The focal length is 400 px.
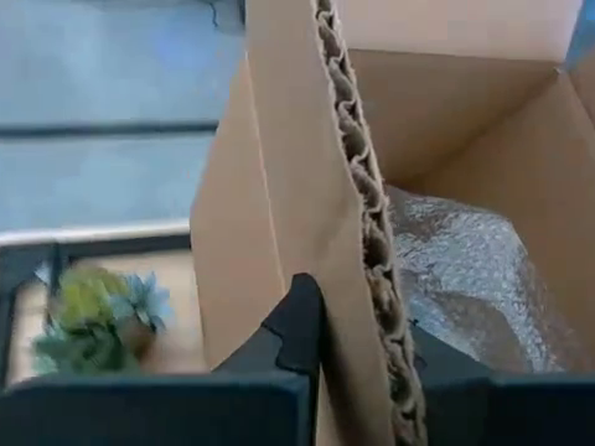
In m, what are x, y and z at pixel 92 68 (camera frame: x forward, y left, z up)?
(1.698, 0.879, 0.660)

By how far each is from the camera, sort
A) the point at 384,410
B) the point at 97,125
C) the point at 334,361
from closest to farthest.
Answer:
the point at 384,410
the point at 334,361
the point at 97,125

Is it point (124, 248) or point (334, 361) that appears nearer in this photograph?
point (334, 361)

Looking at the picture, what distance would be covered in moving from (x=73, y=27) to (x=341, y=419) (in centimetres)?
220.7

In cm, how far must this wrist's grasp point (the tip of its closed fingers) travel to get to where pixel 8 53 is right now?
207.7

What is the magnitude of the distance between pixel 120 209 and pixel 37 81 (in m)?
0.732

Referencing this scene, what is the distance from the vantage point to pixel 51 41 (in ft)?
5.674

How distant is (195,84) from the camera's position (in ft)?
5.826

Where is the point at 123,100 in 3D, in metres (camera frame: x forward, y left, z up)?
(1.642, 0.719, 0.504)

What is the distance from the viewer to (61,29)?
5.837 feet

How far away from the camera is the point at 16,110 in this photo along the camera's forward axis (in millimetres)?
1501

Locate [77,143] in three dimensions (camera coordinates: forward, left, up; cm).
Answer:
(148.1, 82.2, 29.9)

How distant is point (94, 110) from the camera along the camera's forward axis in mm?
1581

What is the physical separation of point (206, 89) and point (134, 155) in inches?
18.89

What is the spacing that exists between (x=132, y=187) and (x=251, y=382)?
1516 millimetres

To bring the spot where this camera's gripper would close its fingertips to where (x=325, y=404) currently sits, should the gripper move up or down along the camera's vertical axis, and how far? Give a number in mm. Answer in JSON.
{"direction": "down", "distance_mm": 21}

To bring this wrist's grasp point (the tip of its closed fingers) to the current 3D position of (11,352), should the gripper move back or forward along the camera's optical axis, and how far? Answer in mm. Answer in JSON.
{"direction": "forward", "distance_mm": 199}

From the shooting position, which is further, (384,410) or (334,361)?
(334,361)

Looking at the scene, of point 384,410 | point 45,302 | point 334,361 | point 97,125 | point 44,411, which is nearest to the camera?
point 44,411

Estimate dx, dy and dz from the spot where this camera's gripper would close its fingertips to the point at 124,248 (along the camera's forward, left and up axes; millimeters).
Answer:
(266, 172, -4)

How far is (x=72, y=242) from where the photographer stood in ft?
1.196

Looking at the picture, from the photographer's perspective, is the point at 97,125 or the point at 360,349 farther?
the point at 97,125

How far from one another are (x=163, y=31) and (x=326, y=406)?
7.109 feet

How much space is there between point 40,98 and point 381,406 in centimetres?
188.2

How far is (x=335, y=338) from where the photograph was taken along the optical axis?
84 mm

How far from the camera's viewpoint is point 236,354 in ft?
0.207

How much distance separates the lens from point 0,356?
303mm
